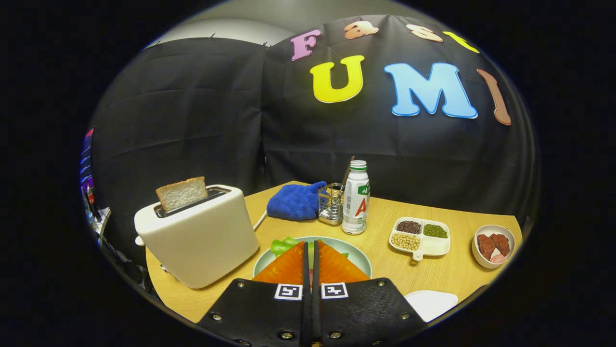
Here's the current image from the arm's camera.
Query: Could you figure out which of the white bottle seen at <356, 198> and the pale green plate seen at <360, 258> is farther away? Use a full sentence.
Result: Between the pale green plate seen at <360, 258> and the white bottle seen at <356, 198>, the one that lies farther from the camera is the white bottle.
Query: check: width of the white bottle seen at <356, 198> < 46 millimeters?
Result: no
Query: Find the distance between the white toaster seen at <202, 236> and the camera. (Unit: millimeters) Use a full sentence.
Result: In camera coordinates, the white toaster seen at <202, 236> has a depth of 183 millimeters.
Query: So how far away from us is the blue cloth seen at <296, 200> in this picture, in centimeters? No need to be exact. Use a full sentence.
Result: In this image, the depth of the blue cloth seen at <296, 200> is roughly 47 centimeters.
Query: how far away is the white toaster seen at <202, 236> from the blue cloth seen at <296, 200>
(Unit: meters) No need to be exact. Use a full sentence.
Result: From the blue cloth seen at <296, 200> to the white toaster seen at <202, 236> it is 0.31 meters.
